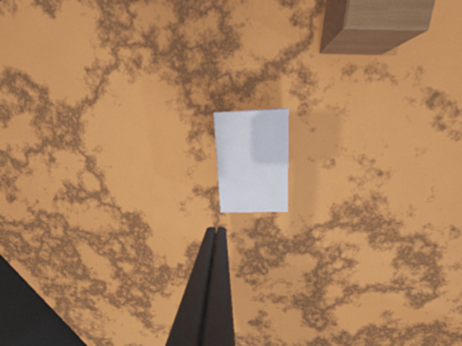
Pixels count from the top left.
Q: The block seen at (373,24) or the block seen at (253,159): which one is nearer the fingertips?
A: block seen at (253,159)
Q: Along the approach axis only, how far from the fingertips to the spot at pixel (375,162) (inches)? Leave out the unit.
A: 2
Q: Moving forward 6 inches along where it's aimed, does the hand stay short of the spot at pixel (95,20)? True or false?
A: False.
